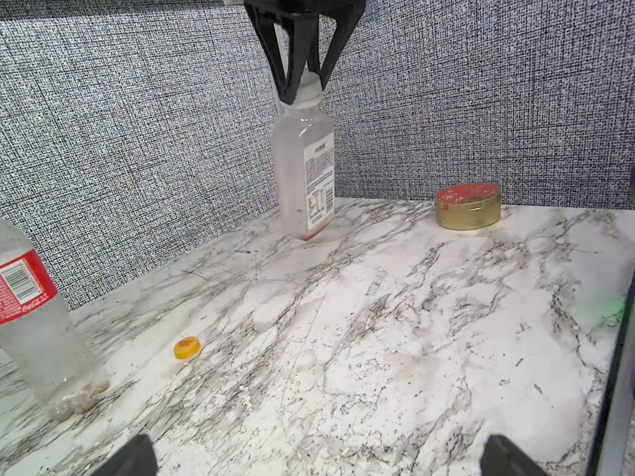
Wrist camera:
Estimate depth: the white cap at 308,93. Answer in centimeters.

33.3 centimeters

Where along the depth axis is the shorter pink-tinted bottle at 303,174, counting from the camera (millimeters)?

366 millimeters

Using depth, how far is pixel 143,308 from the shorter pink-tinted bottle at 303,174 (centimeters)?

33.4 centimeters

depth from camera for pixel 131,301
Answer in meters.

0.541 meters

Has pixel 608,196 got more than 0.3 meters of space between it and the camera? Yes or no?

yes

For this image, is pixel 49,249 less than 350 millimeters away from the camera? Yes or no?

no

